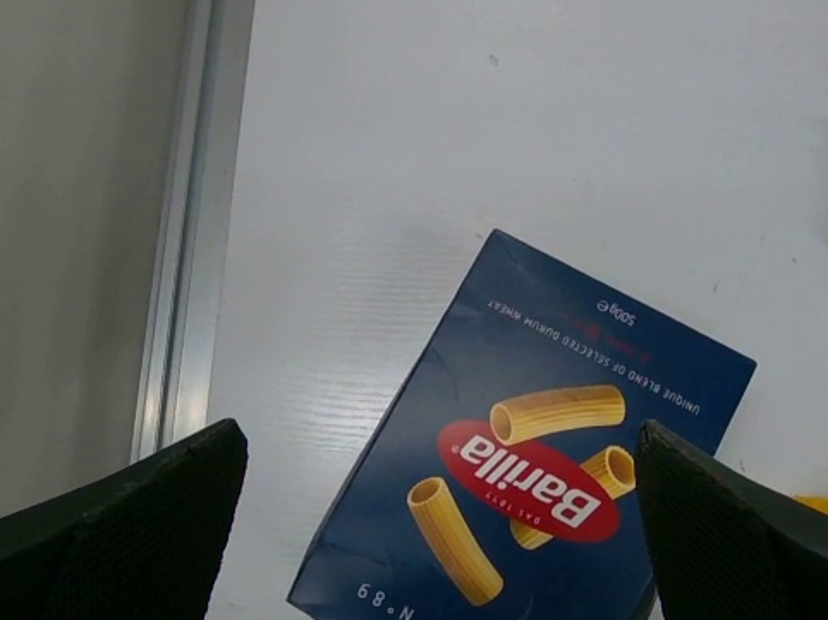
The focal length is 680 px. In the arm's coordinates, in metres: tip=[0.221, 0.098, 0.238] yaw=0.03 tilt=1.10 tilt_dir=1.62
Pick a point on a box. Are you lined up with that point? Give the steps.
Box: pixel (480, 560)
Spot straight below the gripper: (459, 469)
Offset right in the image ≈ 0.009 m
Offset up in the image ≈ -0.039 m
Image right, in the arm's axes = (cos(yaw), sin(yaw)) = (cos(0.03), sin(0.03)) = (1.000, 0.030)
Image up, in the arm's axes = (-sin(yaw), cos(yaw)) = (-0.030, 1.000)
Move = offset right × image right + offset up × image up = 0.009 × (1.000, 0.030) + (-0.039) × (-0.030, 1.000) = (0.010, -0.039) m
New position = tip + move = (0.221, 0.098) + (0.010, -0.039) = (0.231, 0.059) m
Length of the move = √(0.010² + (-0.039)²) = 0.040 m
Lined up (within 0.02 m)? 0.040 ≥ 0.02, so no
